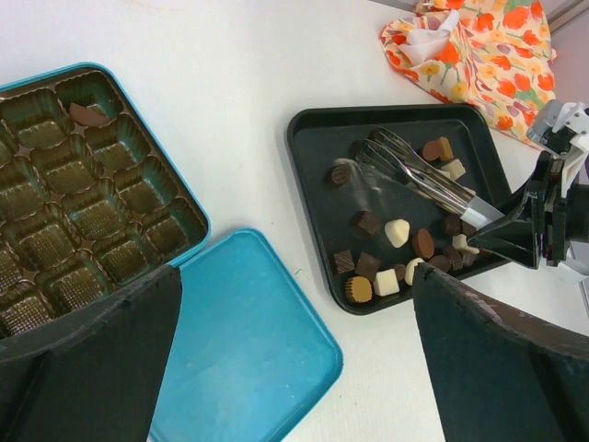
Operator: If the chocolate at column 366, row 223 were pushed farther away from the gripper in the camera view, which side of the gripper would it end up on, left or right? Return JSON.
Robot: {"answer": "right"}
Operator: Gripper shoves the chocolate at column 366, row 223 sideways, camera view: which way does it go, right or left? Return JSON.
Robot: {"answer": "right"}
